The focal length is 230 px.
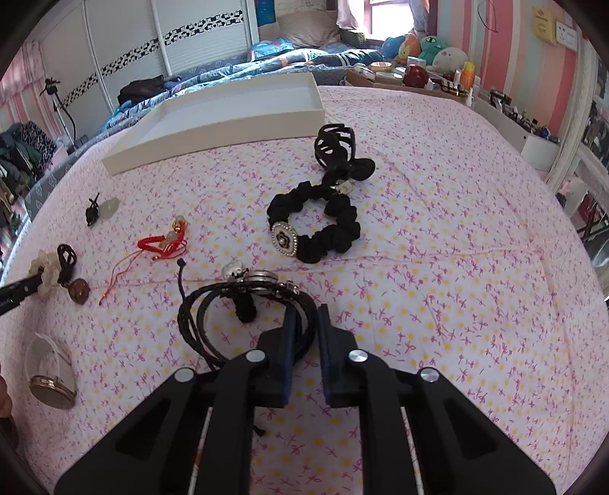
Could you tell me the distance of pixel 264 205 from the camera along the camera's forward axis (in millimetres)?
185

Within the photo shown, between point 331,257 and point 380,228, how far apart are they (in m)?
0.04

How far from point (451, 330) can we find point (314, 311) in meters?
0.08

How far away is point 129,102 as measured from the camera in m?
1.38

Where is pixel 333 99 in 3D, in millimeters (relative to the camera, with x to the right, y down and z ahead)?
(47, -251, 333)

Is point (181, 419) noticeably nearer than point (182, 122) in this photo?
Yes

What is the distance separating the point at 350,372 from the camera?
7.3cm

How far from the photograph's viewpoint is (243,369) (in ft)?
0.23

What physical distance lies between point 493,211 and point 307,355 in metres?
0.21

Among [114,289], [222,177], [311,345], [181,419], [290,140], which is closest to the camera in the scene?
[181,419]

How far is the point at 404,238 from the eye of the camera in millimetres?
158

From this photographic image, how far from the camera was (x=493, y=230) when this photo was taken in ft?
0.51

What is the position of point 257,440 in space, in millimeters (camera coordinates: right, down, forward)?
(-24, 95, 87)

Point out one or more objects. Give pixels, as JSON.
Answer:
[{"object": "black scrunchie", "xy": [316, 229]}, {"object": "watch", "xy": [51, 387]}, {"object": "black braided leather bracelet", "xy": [244, 305]}, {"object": "red cord charm", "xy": [164, 244]}]

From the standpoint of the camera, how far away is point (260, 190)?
0.20 metres

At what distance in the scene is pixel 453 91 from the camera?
44.4 centimetres

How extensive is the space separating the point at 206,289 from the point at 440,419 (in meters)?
0.12

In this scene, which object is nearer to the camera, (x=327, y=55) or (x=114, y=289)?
(x=114, y=289)
